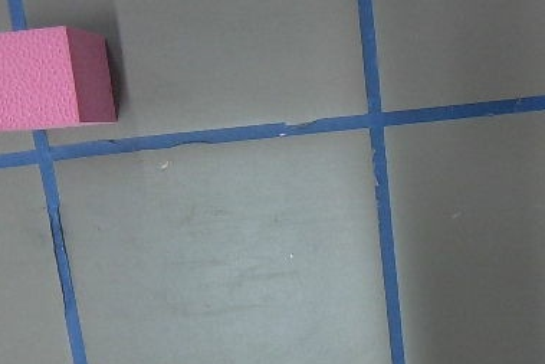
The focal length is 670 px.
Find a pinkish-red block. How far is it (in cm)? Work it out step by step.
Pixel: (43, 78)
Endpoints: (39, 30), (49, 127)
Size in pixels = sqrt((49 - 39)^2 + (127 - 30)^2) = 98 px
Actual size ≈ 5.9 cm
Distance = focal length * actual size / size in pixels = 670 * 5.9 / 98 = 40.3 cm
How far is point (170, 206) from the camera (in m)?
0.485
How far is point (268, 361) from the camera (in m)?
0.505
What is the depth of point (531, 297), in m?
0.492
